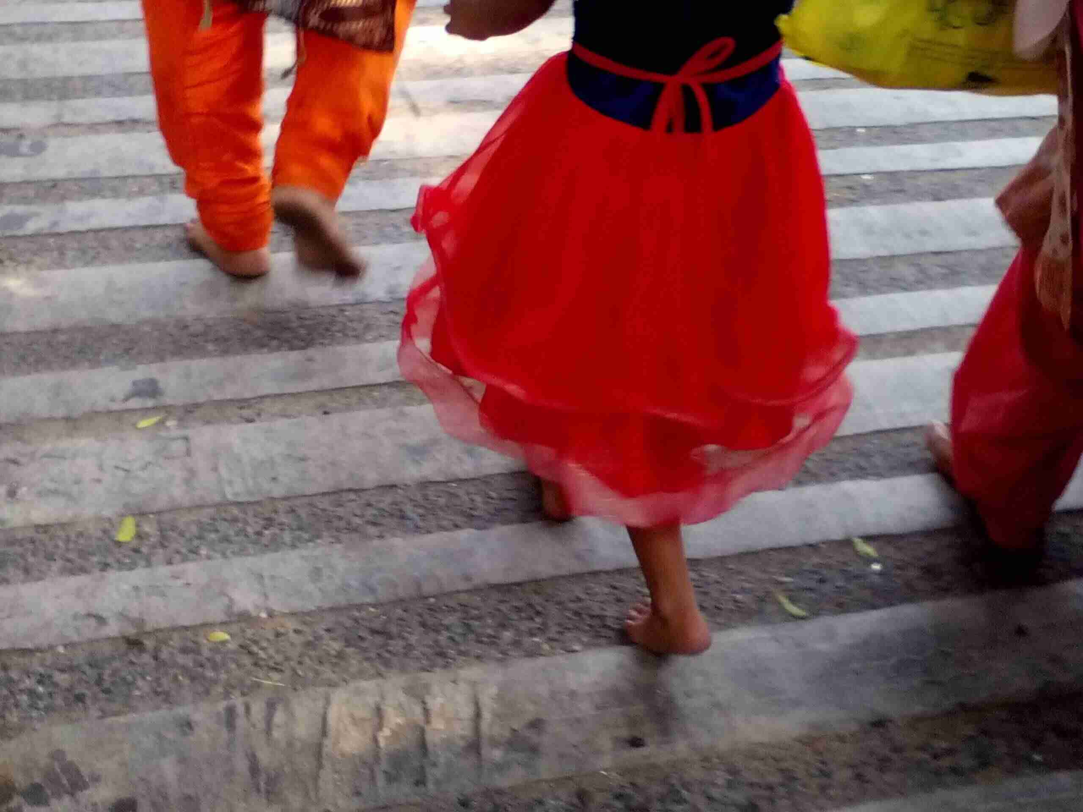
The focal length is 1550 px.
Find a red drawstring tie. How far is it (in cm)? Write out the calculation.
Location: (685, 78)
Opposite edges: (572, 52), (780, 52)
Apparent size = 780 - 572 = 208 px
Real size: about 23.2 cm
Distance = focal length * real size / apparent size = 1550 * 23.2 / 208 = 172.9 cm
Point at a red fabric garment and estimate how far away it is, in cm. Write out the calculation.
Location: (633, 305)
Opposite edges: (422, 198), (842, 412)
Apparent size = sqrt((842 - 422)^2 + (412 - 198)^2) = 471 px
Real size: about 55.8 cm
Distance = focal length * real size / apparent size = 1550 * 55.8 / 471 = 183.6 cm
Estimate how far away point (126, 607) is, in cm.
209.3
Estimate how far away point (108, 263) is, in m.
2.66
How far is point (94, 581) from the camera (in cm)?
212.3
